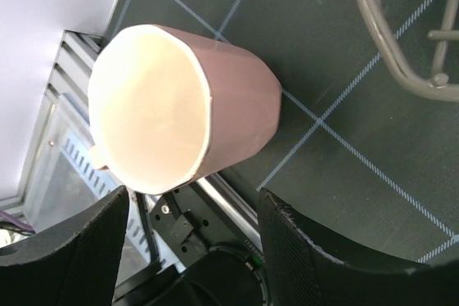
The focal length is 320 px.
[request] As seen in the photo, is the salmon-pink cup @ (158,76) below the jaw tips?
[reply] no
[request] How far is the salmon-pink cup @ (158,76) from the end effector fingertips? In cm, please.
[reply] 7
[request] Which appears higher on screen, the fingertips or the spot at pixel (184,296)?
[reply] the fingertips
